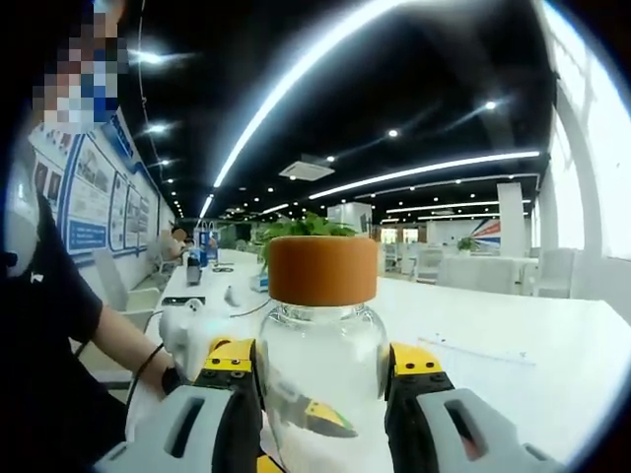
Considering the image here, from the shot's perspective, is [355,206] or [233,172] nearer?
[233,172]

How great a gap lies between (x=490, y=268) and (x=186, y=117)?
384.9 centimetres

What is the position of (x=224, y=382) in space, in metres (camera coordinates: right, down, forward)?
(-0.038, 0.054, 0.060)

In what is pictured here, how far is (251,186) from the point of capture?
16.851 feet

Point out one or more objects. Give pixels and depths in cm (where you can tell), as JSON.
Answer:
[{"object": "tabletop", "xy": [513, 365]}, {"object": "cup", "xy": [322, 384], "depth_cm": 6.8}, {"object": "lid", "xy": [322, 269], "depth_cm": 7.4}]

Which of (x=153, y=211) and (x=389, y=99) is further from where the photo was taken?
(x=153, y=211)

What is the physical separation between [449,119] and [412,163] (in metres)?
1.472

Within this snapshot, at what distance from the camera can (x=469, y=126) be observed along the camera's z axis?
7.326 ft

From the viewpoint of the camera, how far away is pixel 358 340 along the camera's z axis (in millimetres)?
76

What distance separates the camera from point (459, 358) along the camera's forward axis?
28.7 cm

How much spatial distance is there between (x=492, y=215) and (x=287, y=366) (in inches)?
234.06

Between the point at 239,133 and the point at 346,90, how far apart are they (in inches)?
75.06

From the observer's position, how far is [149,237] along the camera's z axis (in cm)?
367.4

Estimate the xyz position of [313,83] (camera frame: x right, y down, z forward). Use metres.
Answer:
(-0.130, -1.906, 1.957)

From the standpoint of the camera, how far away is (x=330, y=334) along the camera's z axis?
0.075 meters

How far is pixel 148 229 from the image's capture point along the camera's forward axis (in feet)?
11.856

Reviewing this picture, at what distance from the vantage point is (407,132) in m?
2.790
